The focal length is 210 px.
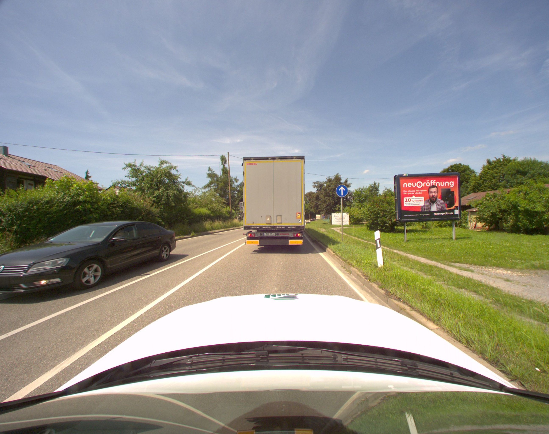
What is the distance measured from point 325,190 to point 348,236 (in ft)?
67.0

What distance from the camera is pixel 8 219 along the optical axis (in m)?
7.41

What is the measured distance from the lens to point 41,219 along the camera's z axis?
319 inches

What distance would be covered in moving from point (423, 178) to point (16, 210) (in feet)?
62.4

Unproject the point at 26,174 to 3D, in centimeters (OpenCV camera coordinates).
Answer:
(-2752, -444, 2248)

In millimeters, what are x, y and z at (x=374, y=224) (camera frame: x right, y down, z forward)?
(9518, 856, 20334)

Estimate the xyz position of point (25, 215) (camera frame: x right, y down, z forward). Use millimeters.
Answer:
(-9406, -11, 7636)

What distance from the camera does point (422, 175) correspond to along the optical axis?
12243 millimetres

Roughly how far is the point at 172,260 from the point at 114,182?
43.4ft

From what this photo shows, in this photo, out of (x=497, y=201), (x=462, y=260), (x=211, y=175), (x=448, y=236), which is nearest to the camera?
(x=462, y=260)

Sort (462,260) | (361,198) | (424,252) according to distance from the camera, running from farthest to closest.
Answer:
(361,198)
(424,252)
(462,260)

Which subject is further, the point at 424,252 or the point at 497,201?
the point at 497,201

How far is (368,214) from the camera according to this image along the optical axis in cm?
1954

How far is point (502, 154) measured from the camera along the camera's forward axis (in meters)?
37.9

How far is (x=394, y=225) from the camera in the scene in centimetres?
1865

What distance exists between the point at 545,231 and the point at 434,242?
8.65 m

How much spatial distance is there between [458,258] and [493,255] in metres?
1.42

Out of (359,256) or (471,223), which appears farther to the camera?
(471,223)

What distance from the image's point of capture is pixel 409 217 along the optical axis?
12334mm

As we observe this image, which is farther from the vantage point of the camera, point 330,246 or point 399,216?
point 399,216

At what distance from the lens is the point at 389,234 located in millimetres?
16401

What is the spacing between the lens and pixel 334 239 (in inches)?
437

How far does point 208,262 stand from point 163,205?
37.8 ft
